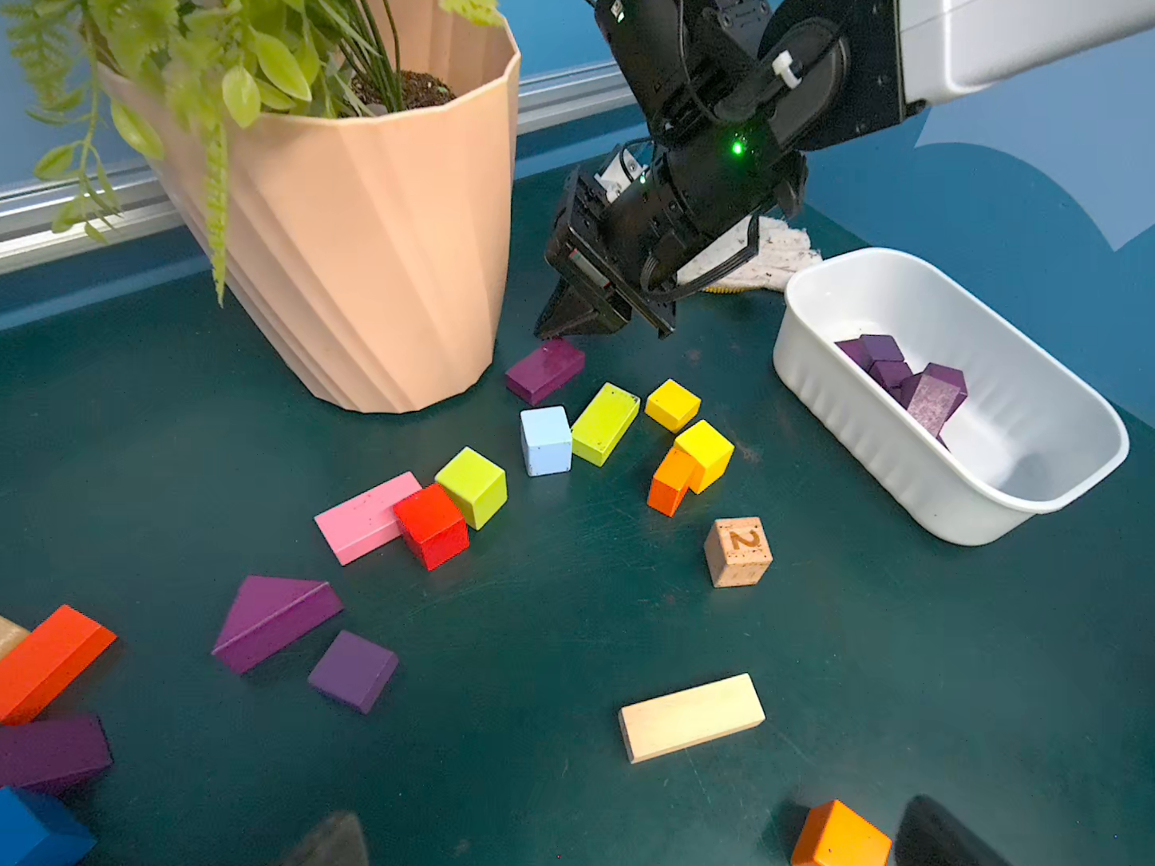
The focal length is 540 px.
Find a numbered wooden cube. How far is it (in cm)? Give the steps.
Position in the image: (737, 551)
Edge pixels: (734, 519), (742, 586)
Span in pixels = sqrt((742 - 734)^2 + (586 - 519)^2) = 67 px
Physical span: about 3.9 cm
Depth = focal length * physical span / span in pixels = 540 * 3.9 / 67 = 31.4 cm
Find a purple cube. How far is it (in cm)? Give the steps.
Position in the image: (353, 670)
Edge pixels: (325, 653), (383, 688)
Span in pixels = sqrt((383 - 325)^2 + (688 - 653)^2) = 68 px
Physical span: about 3.4 cm
Depth = focal length * physical span / span in pixels = 540 * 3.4 / 68 = 27.0 cm
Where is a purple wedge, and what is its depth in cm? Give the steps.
Position in the image: (273, 616)
Edge pixels: (245, 579), (288, 645)
Span in pixels = sqrt((288 - 245)^2 + (645 - 579)^2) = 79 px
Physical span: about 3.8 cm
Depth = focal length * physical span / span in pixels = 540 * 3.8 / 79 = 26.0 cm
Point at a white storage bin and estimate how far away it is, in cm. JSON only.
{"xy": [951, 521], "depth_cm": 36.1}
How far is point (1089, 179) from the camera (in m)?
0.468
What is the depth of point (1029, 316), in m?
0.542
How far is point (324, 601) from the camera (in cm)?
28.2
